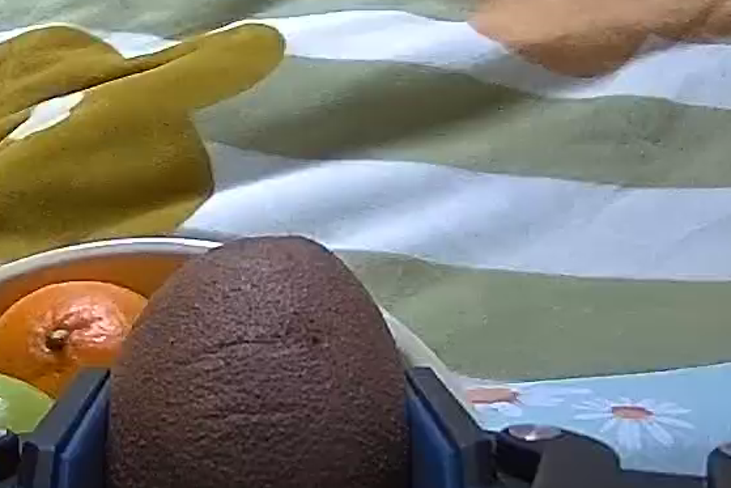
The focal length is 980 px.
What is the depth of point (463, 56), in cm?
62.0
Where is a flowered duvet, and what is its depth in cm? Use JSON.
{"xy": [611, 22], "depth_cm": 64.0}
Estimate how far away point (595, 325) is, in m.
0.49
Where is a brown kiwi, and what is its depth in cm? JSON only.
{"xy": [254, 441], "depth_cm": 11.4}
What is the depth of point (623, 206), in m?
0.55
